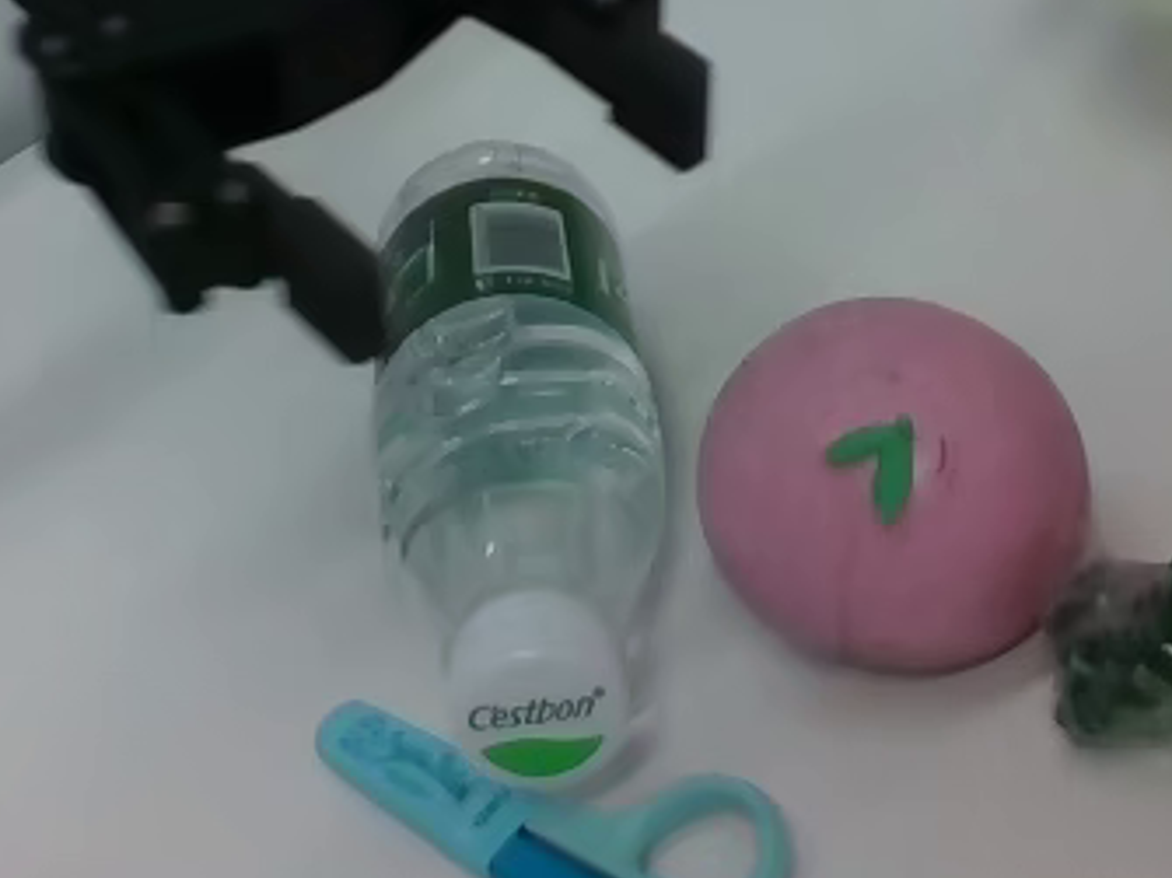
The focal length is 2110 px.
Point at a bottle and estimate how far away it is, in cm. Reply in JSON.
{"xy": [516, 421], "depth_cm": 41.0}
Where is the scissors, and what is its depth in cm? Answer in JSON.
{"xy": [572, 865], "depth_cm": 37.1}
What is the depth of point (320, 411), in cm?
55.9
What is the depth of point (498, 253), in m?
0.457
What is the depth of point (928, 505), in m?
0.354
